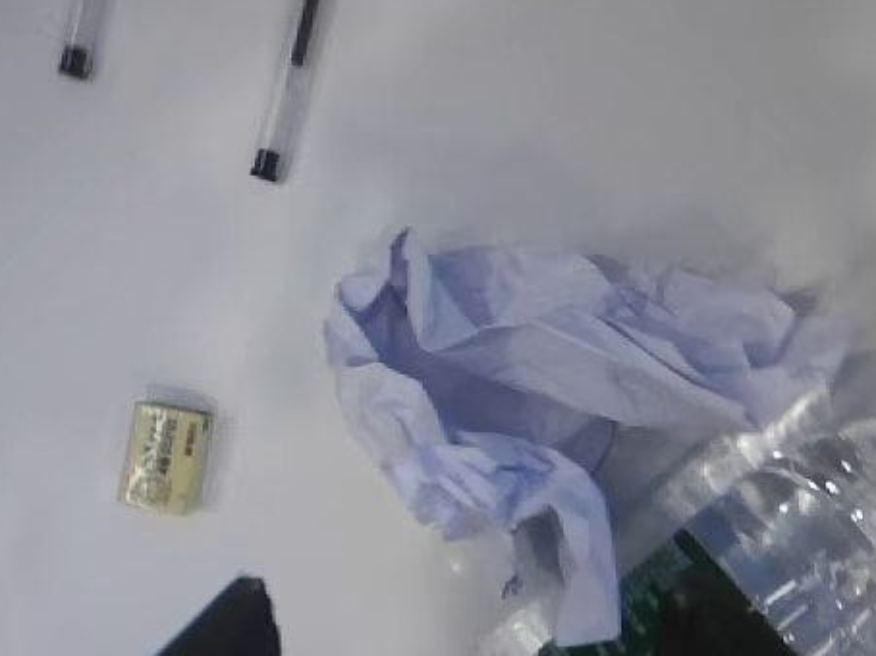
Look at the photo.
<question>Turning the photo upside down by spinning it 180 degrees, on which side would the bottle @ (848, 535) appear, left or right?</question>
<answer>left</answer>
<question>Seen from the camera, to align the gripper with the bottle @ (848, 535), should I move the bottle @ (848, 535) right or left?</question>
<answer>left</answer>
